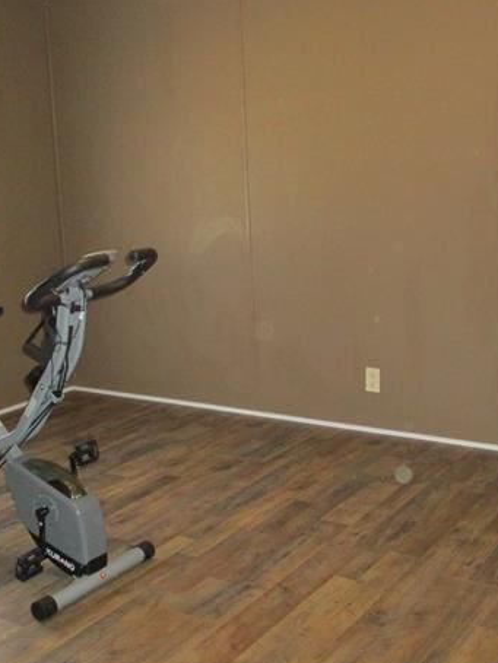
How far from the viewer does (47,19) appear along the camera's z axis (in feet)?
17.4

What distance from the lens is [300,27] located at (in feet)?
14.0

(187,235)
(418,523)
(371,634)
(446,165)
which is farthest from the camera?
(187,235)

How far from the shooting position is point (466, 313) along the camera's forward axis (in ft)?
13.2

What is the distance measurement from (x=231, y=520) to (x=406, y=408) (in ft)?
4.19

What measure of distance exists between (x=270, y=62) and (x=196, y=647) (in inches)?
119

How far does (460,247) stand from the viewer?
397 centimetres

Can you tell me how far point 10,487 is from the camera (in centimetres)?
307

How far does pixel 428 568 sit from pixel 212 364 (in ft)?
7.51

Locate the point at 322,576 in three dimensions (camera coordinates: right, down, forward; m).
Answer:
(0.25, 0.85, 2.93)

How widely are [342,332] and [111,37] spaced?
227 cm

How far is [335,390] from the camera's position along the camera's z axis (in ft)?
14.8

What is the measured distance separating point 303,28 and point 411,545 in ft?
8.56

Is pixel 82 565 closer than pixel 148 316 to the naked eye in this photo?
Yes

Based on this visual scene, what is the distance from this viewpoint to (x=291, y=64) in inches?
171

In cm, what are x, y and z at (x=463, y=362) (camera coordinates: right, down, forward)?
(103, 15, 406)

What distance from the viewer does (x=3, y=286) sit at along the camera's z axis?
5.15 m

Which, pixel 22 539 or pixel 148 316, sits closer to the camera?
pixel 22 539

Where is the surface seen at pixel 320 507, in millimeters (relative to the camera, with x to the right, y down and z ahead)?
(299, 737, 3521)

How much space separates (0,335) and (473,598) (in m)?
3.43

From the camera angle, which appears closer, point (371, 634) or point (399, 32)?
point (371, 634)

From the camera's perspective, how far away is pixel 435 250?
4.05 metres

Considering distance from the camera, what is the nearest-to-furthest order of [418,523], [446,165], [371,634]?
[371,634] → [418,523] → [446,165]
